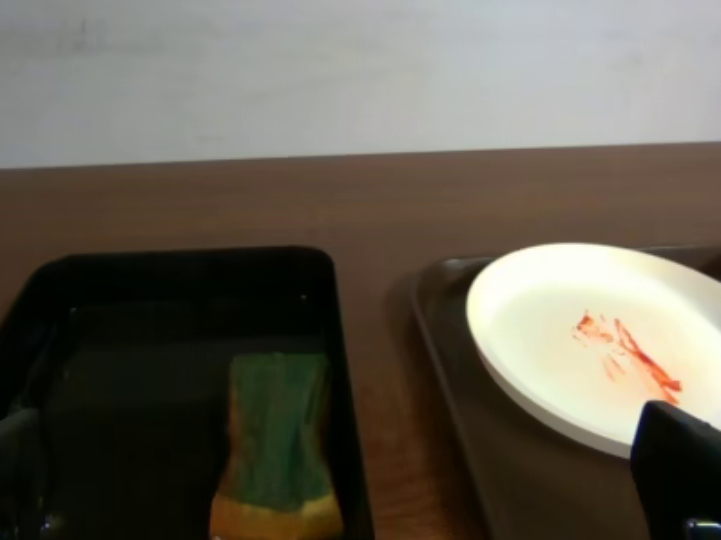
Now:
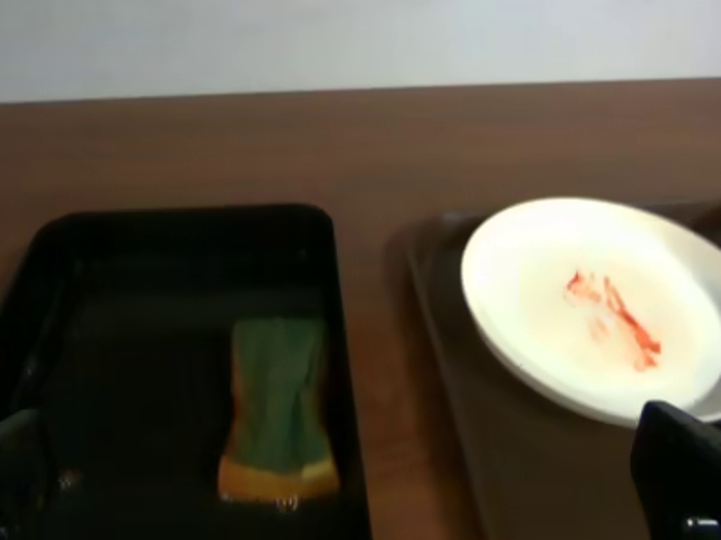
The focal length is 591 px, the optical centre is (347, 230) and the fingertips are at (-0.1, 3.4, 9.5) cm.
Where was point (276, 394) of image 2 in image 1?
[275, 428]
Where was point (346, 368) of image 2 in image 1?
[350, 406]
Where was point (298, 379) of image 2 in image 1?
[298, 413]
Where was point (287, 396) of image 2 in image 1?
[287, 430]
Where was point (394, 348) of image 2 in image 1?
[399, 390]
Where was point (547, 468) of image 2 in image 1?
[570, 508]
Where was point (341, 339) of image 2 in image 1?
[344, 377]
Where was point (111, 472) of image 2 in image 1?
[95, 515]
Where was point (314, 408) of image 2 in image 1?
[315, 444]
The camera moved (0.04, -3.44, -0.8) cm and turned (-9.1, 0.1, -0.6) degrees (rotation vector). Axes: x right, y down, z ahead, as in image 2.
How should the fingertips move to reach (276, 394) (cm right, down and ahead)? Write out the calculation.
In image 1: (275, 428)
Lens distortion: small
Corrected for the turn = (275, 428) rotated by (9.1, -0.1, 0.6) degrees = (275, 327)
Shift in y = 327 - 394 = -67 px
Pixels from centre = 327 - 230 = 97 px
Depth = (focal length * move down - pixels from centre * move ahead) / shift = (591 * (-3.44) - 97 * (-0.8)) / (-67) = (-2033.04 - (-77.6)) / (-67) = -1955.44 / (-67) = 29.2 cm
Right of the camera = (x - centre x) * depth / focal length = (276 - 347) * 29.2 / 591 = -3.5 cm
Down from the camera = (y - centre y) * depth / focal length = (394 - 230) * 29.2 / 591 = 8.1 cm
From the fingertips = (right, down, depth) - fingertips = (-3.5, 8.1, 29.2) - (-0.1, 3.4, 9.5) = (-3.4, 4.7, 19.7) cm
Is that point where the fingertips would close? no
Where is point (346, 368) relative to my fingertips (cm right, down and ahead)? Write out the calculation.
In image 1: (350, 406)
Lens distortion: small
Corrected for the turn = (350, 406) rotated by (9.1, -0.1, 0.6) degrees = (348, 308)
Shift in y = 308 - 368 = -60 px
Pixels from centre = 308 - 230 = 78 px
Depth = (focal length * move down - pixels from centre * move ahead) / shift = (591 * (-3.44) - 78 * (-0.8)) / (-60) = (-2033.04 - (-62.4)) / (-60) = -1970.64 / (-60) = 32.8 cm
Right of the camera = (x - centre x) * depth / focal length = (346 - 347) * 32.8 / 591 = -0.1 cm
Down from the camera = (y - centre y) * depth / focal length = (368 - 230) * 32.8 / 591 = 7.7 cm
From the fingertips = (right, down, depth) - fingertips = (-0.1, 7.7, 32.8) - (-0.1, 3.4, 9.5) = (0.0, 4.3, 23.3) cm
Is that point where the fingertips would close? no
